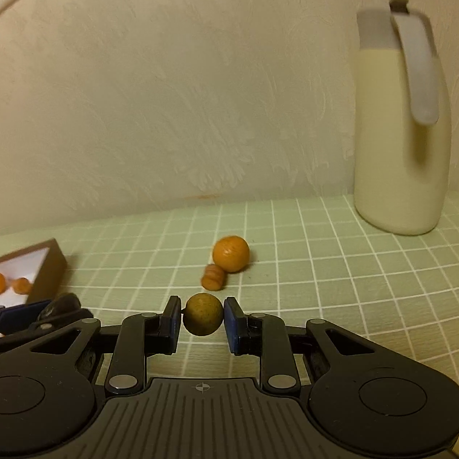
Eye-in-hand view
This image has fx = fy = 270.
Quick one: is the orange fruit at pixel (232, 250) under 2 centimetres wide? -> No
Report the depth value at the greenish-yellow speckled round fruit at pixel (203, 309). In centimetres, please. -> It's about 12.3 centimetres away.
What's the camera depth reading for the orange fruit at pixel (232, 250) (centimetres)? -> I'd say 26.5 centimetres.
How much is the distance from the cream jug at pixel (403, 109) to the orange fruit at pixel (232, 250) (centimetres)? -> My estimate is 23.0 centimetres.
